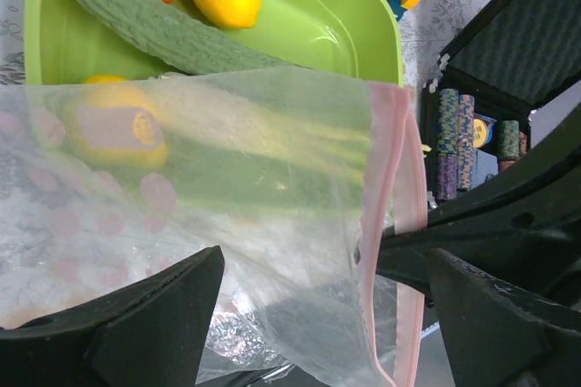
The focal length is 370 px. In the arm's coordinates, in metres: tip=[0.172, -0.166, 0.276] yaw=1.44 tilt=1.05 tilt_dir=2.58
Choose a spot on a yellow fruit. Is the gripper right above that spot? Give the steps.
Yellow fruit: pixel (235, 19)
Spot straight below the gripper: (172, 234)
Gap right in the picture ≈ 0.048 m
Gap up in the picture ≈ 0.217 m
Picture right, in the arm's axes = (cos(yaw), sin(yaw)) = (cos(1.44), sin(1.44)) = (0.130, 0.991)
Picture up, in the arm's axes = (-sin(yaw), cos(yaw)) = (-0.991, 0.130)
Move = gap right · picture right + gap up · picture up = 0.048 · (0.130, 0.991) + 0.217 · (-0.991, 0.130) = (-0.209, 0.076) m
Goal = tip + move = (0.172, -0.166) + (-0.209, 0.076) = (-0.037, -0.090) m
Distance to move = √((-0.209)² + 0.076²) = 0.222 m
Lined up (within 0.02 m)? 0.222 ≥ 0.02, so no
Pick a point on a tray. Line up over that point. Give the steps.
Tray: pixel (336, 36)
Spot straight below the gripper: (172, 234)
Gap right in the picture ≈ 0.202 m
Gap up in the picture ≈ 0.260 m
Picture right, in the arm's axes = (cos(yaw), sin(yaw)) = (cos(1.44), sin(1.44)) = (0.130, 0.991)
Picture up, in the arm's axes = (-sin(yaw), cos(yaw)) = (-0.991, 0.130)
Move = gap right · picture right + gap up · picture up = 0.202 · (0.130, 0.991) + 0.260 · (-0.991, 0.130) = (-0.231, 0.234) m
Goal = tip + move = (0.172, -0.166) + (-0.231, 0.234) = (-0.059, 0.068) m
Distance to move = √((-0.231)² + 0.234²) = 0.329 m
Lined up already (within 0.02 m)? 0.329 ≥ 0.02, so no
